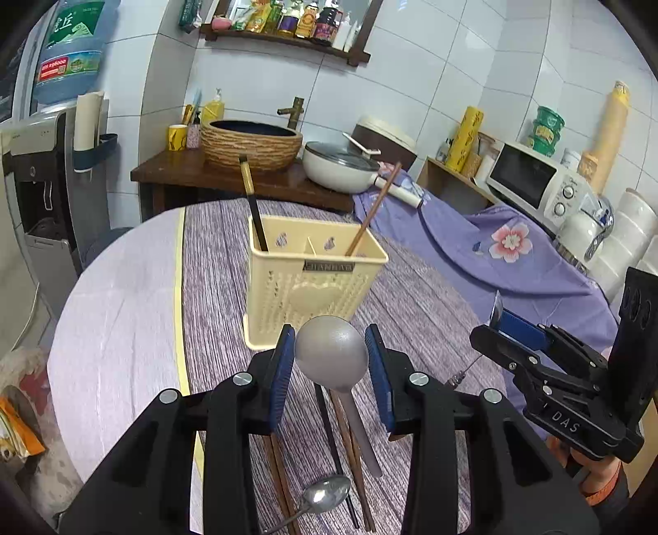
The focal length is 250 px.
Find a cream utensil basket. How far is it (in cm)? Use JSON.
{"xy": [307, 277], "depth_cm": 24.5}
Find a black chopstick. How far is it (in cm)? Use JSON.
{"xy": [339, 468], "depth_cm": 20.5}
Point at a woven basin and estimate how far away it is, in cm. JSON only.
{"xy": [270, 147], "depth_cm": 72.4}
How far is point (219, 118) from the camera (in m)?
0.918
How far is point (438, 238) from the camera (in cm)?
80.3
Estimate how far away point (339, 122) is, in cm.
107.2
